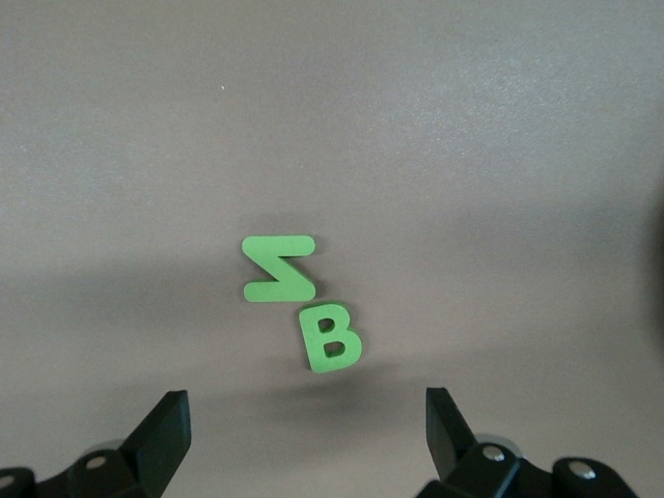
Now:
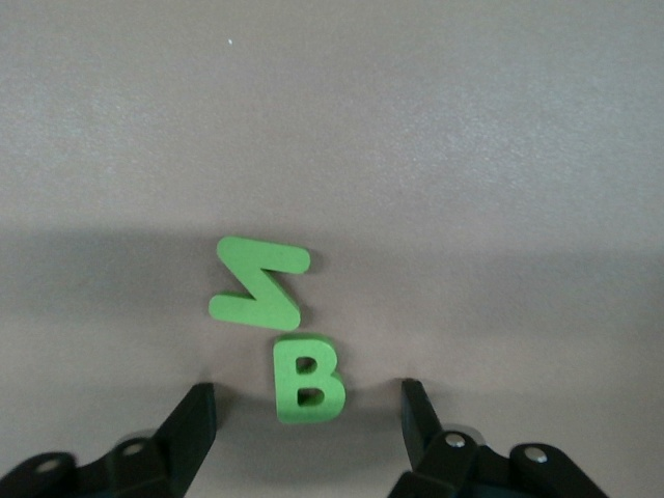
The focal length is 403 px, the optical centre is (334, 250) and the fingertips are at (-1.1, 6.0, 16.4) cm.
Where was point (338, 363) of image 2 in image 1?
[351, 320]
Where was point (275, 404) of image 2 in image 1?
[308, 358]
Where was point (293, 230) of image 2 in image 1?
[297, 223]
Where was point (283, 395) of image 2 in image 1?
[313, 351]
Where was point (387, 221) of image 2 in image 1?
[369, 203]
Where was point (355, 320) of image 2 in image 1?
[358, 284]
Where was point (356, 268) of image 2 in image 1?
[352, 243]
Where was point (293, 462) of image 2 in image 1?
[330, 403]
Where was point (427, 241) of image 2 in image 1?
[404, 212]
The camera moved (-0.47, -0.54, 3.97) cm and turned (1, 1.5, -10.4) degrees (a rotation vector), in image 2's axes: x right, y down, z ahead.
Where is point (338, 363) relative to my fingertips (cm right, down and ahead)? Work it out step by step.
Match in image 1: (351, 320)
Lens distortion: small
Without the rotation = (351, 320) rotated by (-1, -1.5, 10.4) degrees = (327, 328)
Disparity in y = 328 - 363 = -35 px
Pixels from centre = 328 - 250 = 78 px
Depth = (focal length * move down - pixels from centre * move ahead) / disparity = (403 * (-0.54) - 78 * 3.97) / (-35) = (-217.62 - 309.66) / (-35) = -527.28 / (-35) = 15.1 cm
Right of the camera = (x - centre x) * depth / focal length = (338 - 334) * 15.1 / 403 = 0.1 cm
Down from the camera = (y - centre y) * depth / focal length = (363 - 250) * 15.1 / 403 = 4.2 cm
Offset = (right, down, depth) - fingertips = (0.1, 4.2, 15.1) - (-1.1, 6.0, 16.4) = (1.2, -1.8, -1.3) cm
Is that point where the fingertips would close? no
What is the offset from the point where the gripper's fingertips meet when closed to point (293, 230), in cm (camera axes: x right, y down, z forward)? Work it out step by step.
Match in image 1: (297, 223)
Lens distortion: small
Without the rotation = (297, 223) rotated by (-1, -1.5, 10.4) degrees = (291, 223)
Disparity in y = 223 - 230 = -7 px, too small to triangulate
Depth: about 14.5 cm
Right of the camera = (x - centre x) * depth / focal length = (293 - 334) * 14.5 / 403 = -1.5 cm
Down from the camera = (y - centre y) * depth / focal length = (230 - 250) * 14.5 / 403 = -0.7 cm
Offset = (right, down, depth) - fingertips = (-1.5, -0.7, 14.5) - (-1.1, 6.0, 16.4) = (-0.4, -6.7, -1.9) cm
Is that point where the fingertips would close? no
